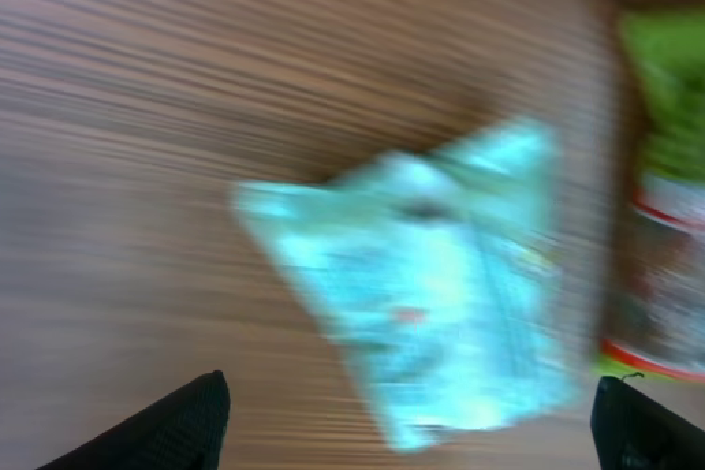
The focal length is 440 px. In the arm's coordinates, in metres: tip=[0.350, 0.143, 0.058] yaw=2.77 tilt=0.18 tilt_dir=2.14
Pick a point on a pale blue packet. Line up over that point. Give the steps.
Pale blue packet: pixel (411, 249)
Spot straight below the gripper: (382, 238)
Error right in the image ≈ 0.009 m
Error up in the image ≈ -0.005 m
Image right, in the arm's axes = (cos(yaw), sin(yaw)) = (cos(2.77), sin(2.77)) = (-0.932, 0.363)
Image up, in the arm's axes = (-sin(yaw), cos(yaw)) = (-0.363, -0.932)
Move = error right × image right + error up × image up = 0.009 × (-0.932, 0.363) + (-0.005) × (-0.363, -0.932) = (-0.007, 0.008) m
Goal = tip + move = (0.350, 0.143) + (-0.007, 0.008) = (0.343, 0.151) m
Length of the move = √((-0.007)² + 0.008²) = 0.011 m
Lined up before the move (within 0.02 m)? 0.011 < 0.02, so yes
